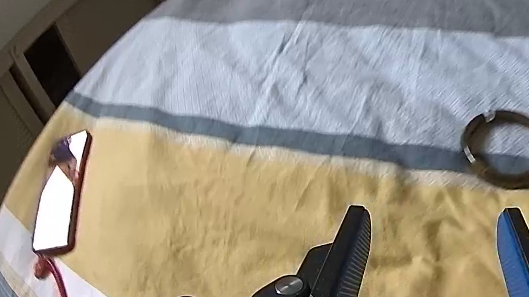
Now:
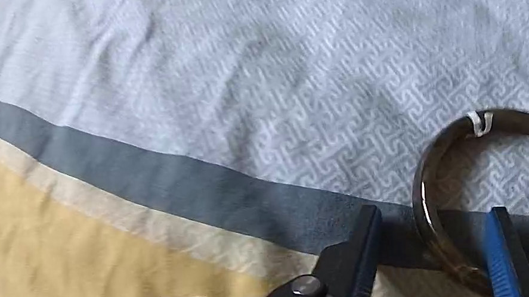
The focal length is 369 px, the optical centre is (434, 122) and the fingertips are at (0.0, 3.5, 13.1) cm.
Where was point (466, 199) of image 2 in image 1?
[484, 148]
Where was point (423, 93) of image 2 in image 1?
[463, 106]
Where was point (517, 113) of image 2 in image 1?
[508, 112]
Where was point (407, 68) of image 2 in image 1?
[454, 95]
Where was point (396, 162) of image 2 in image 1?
[452, 134]
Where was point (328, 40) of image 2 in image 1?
[413, 84]
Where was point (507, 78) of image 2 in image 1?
[503, 97]
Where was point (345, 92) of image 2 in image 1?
[425, 107]
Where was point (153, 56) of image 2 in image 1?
[313, 91]
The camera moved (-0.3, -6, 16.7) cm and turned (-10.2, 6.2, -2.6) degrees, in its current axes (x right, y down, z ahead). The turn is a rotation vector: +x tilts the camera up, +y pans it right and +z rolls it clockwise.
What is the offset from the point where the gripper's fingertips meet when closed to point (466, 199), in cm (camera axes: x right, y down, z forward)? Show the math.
Same point in image 1: (484, 148)
Lens distortion: small
Corrected for the turn = (484, 148) rotated by (10.2, -6.2, 2.6) degrees = (444, 83)
Parallax in y = 83 - 199 = -116 px
Pixels from centre = 83 - 122 = -39 px
Depth = (focal length * move down - pixels from centre * move ahead) / parallax = (369 * (-6) - (-39) * 16.7) / (-116) = (-2214 - (-651.3)) / (-116) = -1562.7 / (-116) = 13.5 cm
Right of the camera = (x - centre x) * depth / focal length = (466 - 434) * 13.5 / 369 = 1.2 cm
Down from the camera = (y - centre y) * depth / focal length = (199 - 122) * 13.5 / 369 = 2.8 cm
Offset = (right, down, depth) - fingertips = (1.2, 2.8, 13.5) - (0.0, 3.5, 13.1) = (1.2, -0.7, 0.4) cm
Between the fingers? yes
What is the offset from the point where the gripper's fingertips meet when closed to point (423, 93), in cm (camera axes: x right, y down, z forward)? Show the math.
Same point in image 1: (463, 106)
Lens distortion: small
Corrected for the turn = (463, 106) rotated by (10.2, -6.2, 2.6) degrees = (425, 40)
Parallax in y = 40 - 93 = -53 px
Pixels from centre = 40 - 122 = -82 px
Depth = (focal length * move down - pixels from centre * move ahead) / parallax = (369 * (-6) - (-82) * 16.7) / (-53) = (-2214 - (-1369.4)) / (-53) = -844.6 / (-53) = 15.9 cm
Right of the camera = (x - centre x) * depth / focal length = (423 - 434) * 15.9 / 369 = -0.5 cm
Down from the camera = (y - centre y) * depth / focal length = (93 - 122) * 15.9 / 369 = -1.2 cm
Offset = (right, down, depth) - fingertips = (-0.5, -1.2, 15.9) - (0.0, 3.5, 13.1) = (-0.5, -4.7, 2.8) cm
Between the fingers? no
